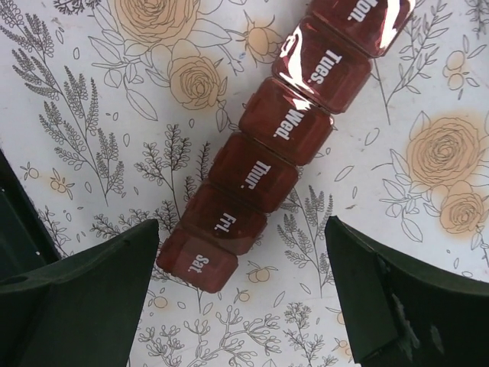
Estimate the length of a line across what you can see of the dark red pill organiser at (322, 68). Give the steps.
Actual span ≈ 3.9 cm
Edge pixels: (246, 106), (315, 153)
Span in the image = sqrt((315 - 246)^2 + (153 - 106)^2) = 83 px
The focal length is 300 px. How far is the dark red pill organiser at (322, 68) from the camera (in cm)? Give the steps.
Distance from the camera = focal length * actual span / span in the image = 300 * 3.9 / 83 = 14.1 cm
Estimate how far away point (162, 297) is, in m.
0.19
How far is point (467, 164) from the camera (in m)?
0.17
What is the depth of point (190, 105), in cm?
15.7
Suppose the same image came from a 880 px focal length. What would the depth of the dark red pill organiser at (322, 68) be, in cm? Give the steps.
Distance from the camera = focal length * actual span / span in the image = 880 * 3.9 / 83 = 41.3 cm
